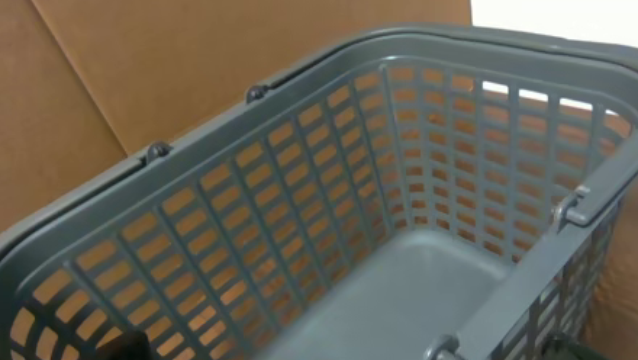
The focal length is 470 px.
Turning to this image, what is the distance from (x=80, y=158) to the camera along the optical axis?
1.510 ft

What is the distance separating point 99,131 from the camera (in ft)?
1.523

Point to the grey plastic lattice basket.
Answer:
(351,263)

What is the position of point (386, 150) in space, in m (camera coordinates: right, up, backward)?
(0.073, 0.032, -0.508)

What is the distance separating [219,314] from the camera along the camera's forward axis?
43.5cm

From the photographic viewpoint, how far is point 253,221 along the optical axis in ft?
1.424

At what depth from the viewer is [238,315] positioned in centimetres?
45.1

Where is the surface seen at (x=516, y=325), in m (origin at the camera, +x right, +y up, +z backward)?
(0.079, -0.058, -0.184)

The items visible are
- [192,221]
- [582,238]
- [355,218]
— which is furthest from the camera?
[355,218]

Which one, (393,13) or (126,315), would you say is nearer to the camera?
(126,315)

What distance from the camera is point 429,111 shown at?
464 millimetres

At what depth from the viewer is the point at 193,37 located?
0.496 m

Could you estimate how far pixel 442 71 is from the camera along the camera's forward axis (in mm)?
427

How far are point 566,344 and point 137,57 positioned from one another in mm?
467

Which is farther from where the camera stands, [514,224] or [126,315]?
[514,224]

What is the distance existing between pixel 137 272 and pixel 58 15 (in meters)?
0.231

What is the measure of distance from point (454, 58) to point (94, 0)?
0.323m

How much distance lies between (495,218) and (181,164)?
30.6 centimetres
